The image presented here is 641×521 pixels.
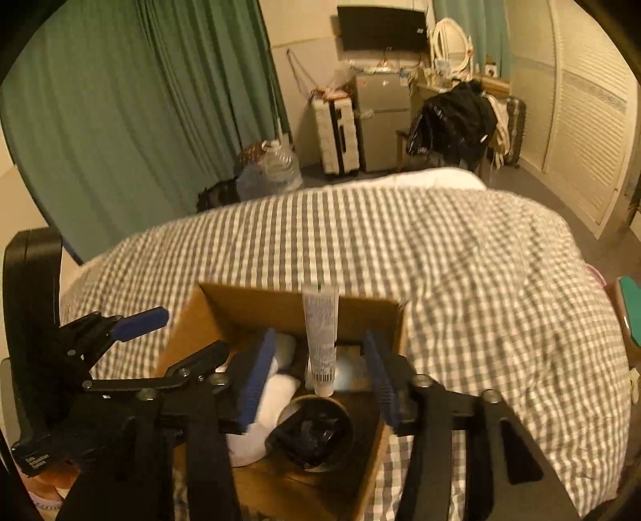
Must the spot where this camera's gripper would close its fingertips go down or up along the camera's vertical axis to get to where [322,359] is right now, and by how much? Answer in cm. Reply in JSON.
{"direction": "down", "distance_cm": 4.7}

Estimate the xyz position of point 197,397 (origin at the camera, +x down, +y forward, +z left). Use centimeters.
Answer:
(4.3, 6.6, 4.1)

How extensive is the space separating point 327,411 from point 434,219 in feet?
1.155

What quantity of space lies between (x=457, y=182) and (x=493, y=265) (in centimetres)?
37.7

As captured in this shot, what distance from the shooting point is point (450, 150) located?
3.266 feet

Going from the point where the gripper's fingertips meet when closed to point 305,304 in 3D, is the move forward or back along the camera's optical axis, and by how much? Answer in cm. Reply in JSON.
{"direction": "forward", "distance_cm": 8.4}

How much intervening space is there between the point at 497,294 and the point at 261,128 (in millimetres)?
2315

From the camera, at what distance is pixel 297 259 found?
0.378 meters

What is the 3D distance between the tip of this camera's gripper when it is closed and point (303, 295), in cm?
8.8

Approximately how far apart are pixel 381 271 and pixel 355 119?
5.461 feet

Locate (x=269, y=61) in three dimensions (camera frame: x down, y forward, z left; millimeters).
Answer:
(-1703, 1463, 422)

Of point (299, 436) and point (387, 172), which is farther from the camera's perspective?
point (387, 172)

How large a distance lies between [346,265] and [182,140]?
219.8cm

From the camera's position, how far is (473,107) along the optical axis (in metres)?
0.807

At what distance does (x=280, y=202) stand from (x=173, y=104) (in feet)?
6.722

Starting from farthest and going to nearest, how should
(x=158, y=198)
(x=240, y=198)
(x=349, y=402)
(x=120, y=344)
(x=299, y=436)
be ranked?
(x=240, y=198), (x=158, y=198), (x=120, y=344), (x=349, y=402), (x=299, y=436)

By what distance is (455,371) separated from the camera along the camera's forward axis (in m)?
0.244

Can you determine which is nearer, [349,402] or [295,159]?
[349,402]

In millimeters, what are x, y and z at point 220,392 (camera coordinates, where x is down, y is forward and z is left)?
(42, 71, 34)

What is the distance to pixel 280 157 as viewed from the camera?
4.930 ft

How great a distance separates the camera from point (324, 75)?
5.139 feet

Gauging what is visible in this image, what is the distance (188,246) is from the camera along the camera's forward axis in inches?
17.63

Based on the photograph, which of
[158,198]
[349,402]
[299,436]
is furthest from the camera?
[158,198]

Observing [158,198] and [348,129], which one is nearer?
[158,198]

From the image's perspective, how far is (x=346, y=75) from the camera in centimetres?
156.5

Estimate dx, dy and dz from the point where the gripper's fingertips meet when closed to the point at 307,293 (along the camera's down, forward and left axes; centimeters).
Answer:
(-1.5, 8.3, 1.3)

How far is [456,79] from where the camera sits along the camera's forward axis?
1350 millimetres
